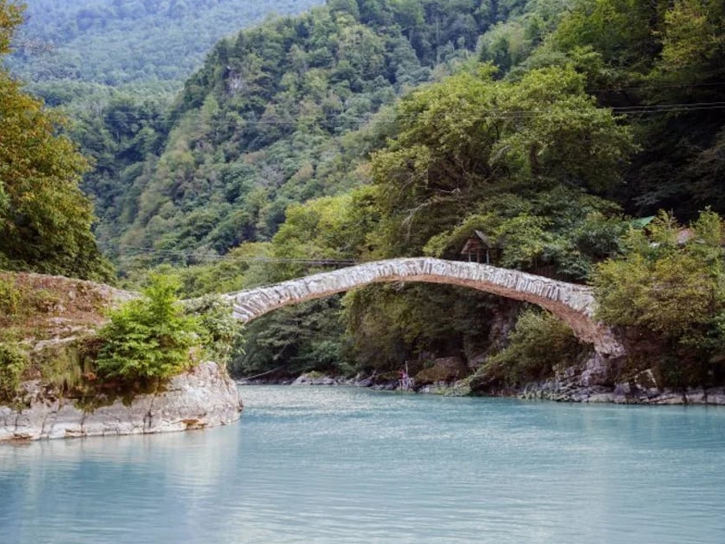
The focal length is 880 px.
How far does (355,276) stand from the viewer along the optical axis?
2350 cm

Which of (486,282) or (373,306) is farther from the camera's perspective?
(373,306)

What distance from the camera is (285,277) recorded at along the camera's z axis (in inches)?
1998

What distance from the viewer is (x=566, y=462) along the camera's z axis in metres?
11.7

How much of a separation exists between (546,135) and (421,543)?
24998 mm

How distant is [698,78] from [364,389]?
1970 centimetres

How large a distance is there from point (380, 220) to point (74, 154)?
744 inches

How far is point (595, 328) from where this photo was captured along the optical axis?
24568mm

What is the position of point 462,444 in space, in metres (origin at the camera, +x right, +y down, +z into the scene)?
(1.66, 2.84, 14.47)

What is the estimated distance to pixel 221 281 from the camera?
63.0 m

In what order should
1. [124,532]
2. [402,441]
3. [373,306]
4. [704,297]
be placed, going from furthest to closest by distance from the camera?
1. [373,306]
2. [704,297]
3. [402,441]
4. [124,532]

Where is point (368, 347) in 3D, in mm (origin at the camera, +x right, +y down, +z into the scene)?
(305, 3860, 44575)

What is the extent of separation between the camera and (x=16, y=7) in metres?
21.1

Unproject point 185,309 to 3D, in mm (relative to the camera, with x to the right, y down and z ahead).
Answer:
(-3786, 800, 18795)

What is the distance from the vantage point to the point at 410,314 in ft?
117

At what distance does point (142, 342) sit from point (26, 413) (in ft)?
7.13

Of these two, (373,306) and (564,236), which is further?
(373,306)

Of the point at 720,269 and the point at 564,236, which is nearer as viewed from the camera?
the point at 720,269

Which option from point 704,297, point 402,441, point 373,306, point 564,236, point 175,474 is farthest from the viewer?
point 373,306

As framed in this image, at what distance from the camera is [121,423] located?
15.4m

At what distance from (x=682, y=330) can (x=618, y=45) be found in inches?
797

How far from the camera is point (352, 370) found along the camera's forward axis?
4885 centimetres

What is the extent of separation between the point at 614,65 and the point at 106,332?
1176 inches
